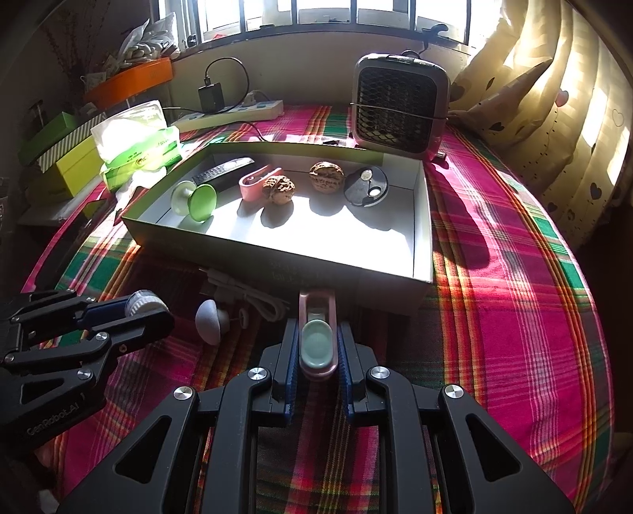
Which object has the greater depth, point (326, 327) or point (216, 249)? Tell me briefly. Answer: Given point (326, 327) and point (216, 249), the farther one from the lens is point (216, 249).
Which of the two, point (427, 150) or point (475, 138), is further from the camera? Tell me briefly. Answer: When point (427, 150) and point (475, 138) are compared by camera distance, the farther is point (475, 138).
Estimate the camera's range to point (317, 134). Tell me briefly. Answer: The distance between the lens and point (317, 134) is 334 millimetres.
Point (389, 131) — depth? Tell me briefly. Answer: The estimated depth of point (389, 131) from the camera is 247 millimetres.
